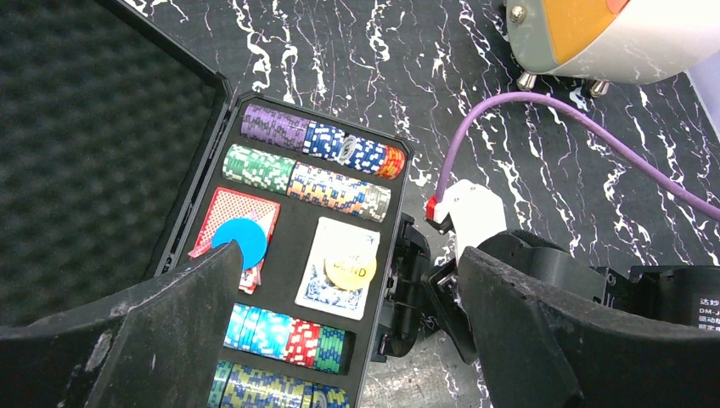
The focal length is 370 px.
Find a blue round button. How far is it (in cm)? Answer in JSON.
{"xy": [241, 229], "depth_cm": 34.2}
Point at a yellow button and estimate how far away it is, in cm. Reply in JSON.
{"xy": [351, 268], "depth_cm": 35.2}
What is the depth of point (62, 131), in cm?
30.2
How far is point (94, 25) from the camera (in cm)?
32.1
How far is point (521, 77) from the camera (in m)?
0.533
